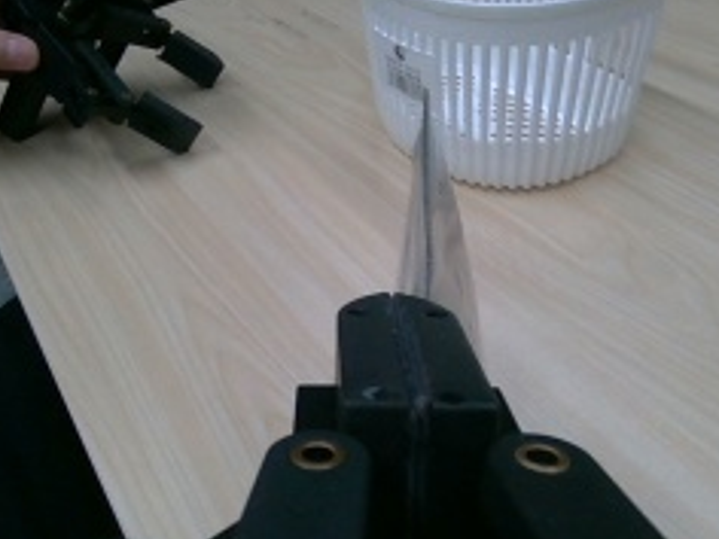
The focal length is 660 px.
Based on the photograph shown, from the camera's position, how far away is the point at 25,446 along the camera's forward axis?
33.0 cm

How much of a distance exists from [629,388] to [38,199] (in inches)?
13.34

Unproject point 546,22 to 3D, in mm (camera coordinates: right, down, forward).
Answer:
(77, -102, 283)

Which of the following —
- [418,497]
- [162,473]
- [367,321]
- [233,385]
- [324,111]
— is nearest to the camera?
[418,497]

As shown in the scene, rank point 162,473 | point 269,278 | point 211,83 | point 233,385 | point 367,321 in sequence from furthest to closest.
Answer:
point 211,83 > point 269,278 > point 233,385 > point 162,473 > point 367,321

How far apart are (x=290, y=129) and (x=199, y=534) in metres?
0.264

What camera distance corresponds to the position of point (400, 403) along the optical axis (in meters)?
0.079

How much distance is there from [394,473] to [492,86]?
26.1cm

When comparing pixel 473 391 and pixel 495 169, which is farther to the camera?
pixel 495 169

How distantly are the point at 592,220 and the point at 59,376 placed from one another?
26.2 centimetres

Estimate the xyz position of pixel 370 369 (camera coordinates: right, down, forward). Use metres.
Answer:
(0.001, 0.013, 0.086)

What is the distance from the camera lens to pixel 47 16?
0.369 m

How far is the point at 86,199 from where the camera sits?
1.272 ft

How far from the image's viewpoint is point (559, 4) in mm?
278

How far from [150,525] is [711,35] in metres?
0.447

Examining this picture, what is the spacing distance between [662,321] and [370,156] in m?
0.183

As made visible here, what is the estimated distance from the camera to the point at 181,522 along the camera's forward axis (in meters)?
0.234

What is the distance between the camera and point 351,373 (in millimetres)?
86

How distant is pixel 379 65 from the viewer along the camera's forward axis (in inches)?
13.87

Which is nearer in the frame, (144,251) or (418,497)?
(418,497)

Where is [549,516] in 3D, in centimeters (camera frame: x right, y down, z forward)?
(1.8, 2.3, 6.2)

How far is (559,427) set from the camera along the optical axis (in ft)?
0.816

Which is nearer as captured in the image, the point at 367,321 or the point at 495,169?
the point at 367,321
